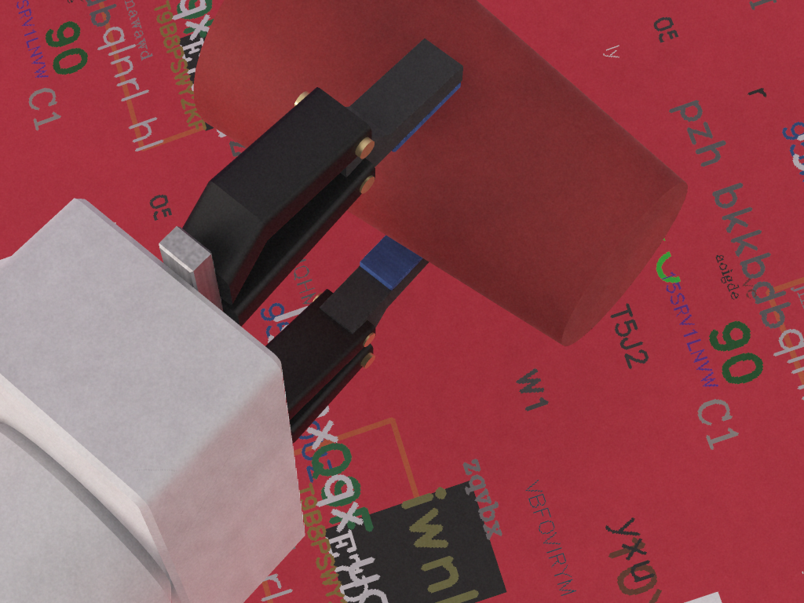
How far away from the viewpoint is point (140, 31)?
547mm

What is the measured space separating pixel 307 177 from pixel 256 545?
0.103m

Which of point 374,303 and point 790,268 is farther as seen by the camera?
point 790,268

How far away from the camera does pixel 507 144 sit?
0.367 metres

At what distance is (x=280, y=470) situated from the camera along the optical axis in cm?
35.5

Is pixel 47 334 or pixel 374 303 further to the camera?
pixel 374 303

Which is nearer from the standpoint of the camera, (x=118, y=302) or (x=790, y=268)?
(x=118, y=302)

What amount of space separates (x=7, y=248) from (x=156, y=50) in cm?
8.4

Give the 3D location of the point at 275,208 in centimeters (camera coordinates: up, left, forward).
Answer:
(1.9, 2.5, 31.7)

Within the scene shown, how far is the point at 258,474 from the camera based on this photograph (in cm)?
34.3

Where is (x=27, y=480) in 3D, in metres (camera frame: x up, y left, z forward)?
(-0.037, 0.078, 0.328)

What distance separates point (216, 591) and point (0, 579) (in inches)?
2.68

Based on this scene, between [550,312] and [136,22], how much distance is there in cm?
23.8

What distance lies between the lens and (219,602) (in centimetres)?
38.5

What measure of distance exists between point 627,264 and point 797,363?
0.122 metres

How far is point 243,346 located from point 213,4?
0.263 meters

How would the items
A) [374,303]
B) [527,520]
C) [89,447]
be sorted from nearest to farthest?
[89,447] < [374,303] < [527,520]

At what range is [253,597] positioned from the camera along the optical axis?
19.33 inches

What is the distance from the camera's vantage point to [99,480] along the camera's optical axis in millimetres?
309

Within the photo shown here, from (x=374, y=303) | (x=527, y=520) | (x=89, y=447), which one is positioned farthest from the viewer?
(x=527, y=520)

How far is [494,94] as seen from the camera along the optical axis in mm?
370

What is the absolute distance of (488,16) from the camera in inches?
15.33

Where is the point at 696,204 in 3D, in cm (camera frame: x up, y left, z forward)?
(3.1, -9.3, 50.2)
